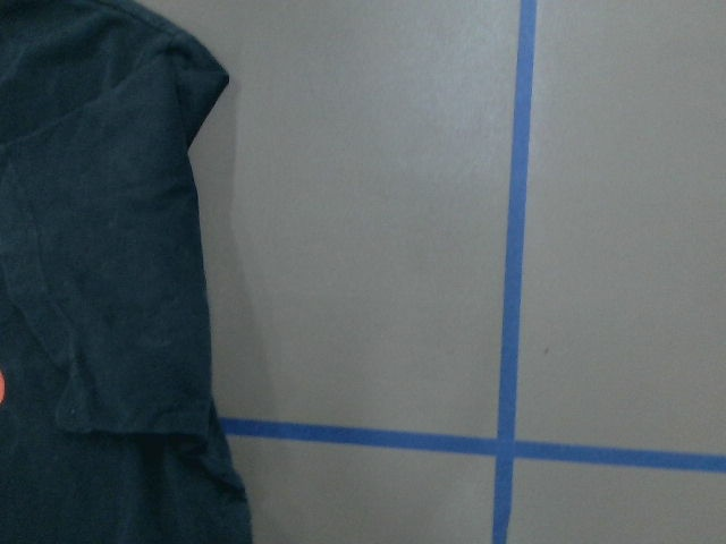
- I need to know: is point column 65, row 337 over 20 inches from the camera?
- no
- What's the camera depth reading for point column 140, row 264?
- 11.7 inches.
- How far off is point column 677, row 179 from whoever took this picture?
- About 12.2 inches.
- What depth does the camera see point column 703, row 100 at?
- The camera is 12.3 inches from point column 703, row 100.
- Could you work out the distance between point column 3, row 170 and point column 518, row 387?
- Around 13.4 inches.
- What's the distance from my viewpoint to point column 518, row 387?
- The depth is 11.8 inches.
- Let me know the depth of point column 287, row 425.
- Its depth is about 11.9 inches.
